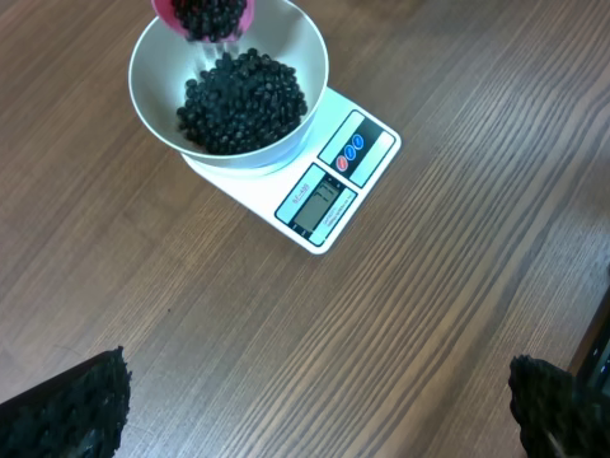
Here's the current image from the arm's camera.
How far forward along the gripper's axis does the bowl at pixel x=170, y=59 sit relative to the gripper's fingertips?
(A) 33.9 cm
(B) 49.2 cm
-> A
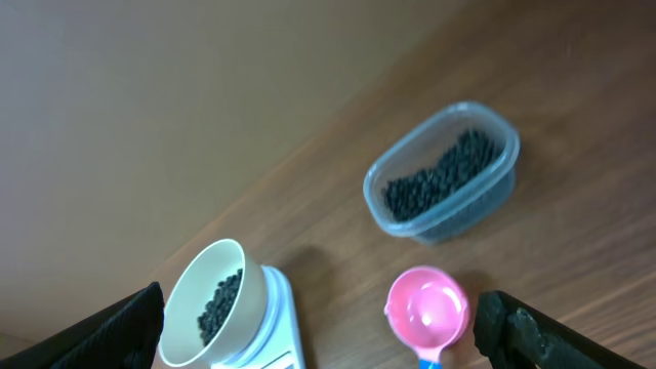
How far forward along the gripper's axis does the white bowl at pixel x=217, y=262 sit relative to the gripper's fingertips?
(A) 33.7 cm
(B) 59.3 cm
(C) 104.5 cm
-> A
